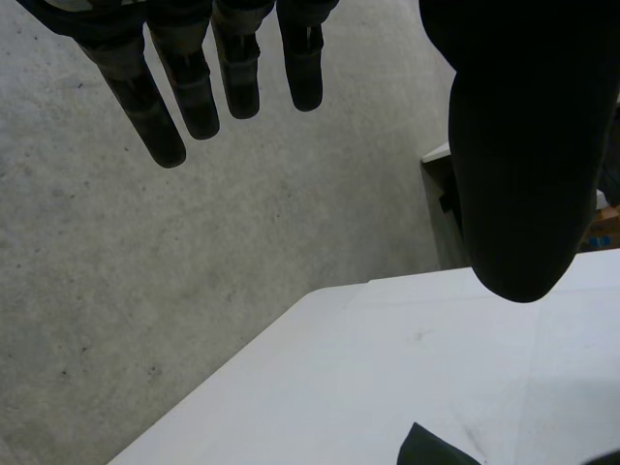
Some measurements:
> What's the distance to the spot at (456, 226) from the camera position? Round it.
177 cm.
